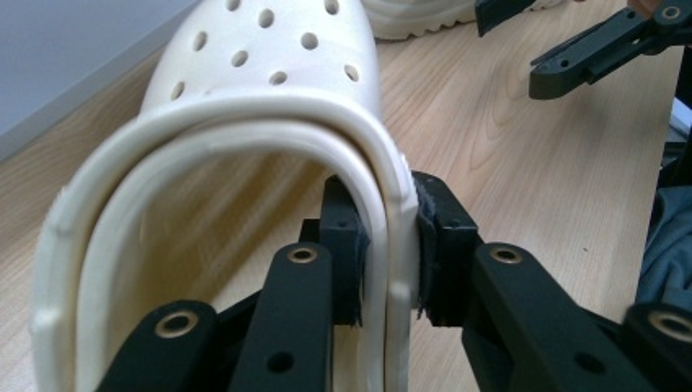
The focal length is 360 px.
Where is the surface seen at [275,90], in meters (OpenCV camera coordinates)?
(-0.016, -0.024, 0.081)

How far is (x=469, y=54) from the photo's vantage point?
265mm

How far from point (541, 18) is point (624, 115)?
10.7 cm

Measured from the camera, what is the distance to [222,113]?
0.265 feet

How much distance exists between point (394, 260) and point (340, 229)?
0.057 feet

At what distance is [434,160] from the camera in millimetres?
219

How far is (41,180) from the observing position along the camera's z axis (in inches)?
6.32

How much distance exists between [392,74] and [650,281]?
216mm

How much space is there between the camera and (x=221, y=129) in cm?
8.2

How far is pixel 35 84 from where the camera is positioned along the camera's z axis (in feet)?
0.55

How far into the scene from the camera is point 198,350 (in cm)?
5.3

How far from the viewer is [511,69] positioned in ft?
0.89

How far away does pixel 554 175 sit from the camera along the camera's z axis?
23.9 centimetres

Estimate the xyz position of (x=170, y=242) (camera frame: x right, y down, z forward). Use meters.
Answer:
(-0.080, 0.021, 0.162)

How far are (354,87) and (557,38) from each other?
285 millimetres

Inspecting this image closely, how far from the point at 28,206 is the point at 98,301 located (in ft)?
0.36

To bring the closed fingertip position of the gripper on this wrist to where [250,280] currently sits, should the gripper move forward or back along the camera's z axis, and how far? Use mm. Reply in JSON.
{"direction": "forward", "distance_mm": 55}

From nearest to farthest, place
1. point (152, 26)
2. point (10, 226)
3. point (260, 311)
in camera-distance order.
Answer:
point (260, 311) < point (10, 226) < point (152, 26)

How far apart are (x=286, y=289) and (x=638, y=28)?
0.16m

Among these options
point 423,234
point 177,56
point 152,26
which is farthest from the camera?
point 152,26

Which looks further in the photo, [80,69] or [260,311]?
[80,69]

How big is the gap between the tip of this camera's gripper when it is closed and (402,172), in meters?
0.03

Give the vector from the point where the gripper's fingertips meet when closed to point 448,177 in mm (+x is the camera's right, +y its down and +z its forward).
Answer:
(52, -13, 104)

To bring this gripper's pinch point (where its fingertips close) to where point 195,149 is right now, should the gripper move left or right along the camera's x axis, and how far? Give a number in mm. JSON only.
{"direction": "left", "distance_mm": 45}

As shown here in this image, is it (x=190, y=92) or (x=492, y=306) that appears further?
(x=190, y=92)

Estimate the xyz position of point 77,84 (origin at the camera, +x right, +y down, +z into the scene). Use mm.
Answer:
(-131, -55, 171)

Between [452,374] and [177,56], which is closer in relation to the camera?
[177,56]
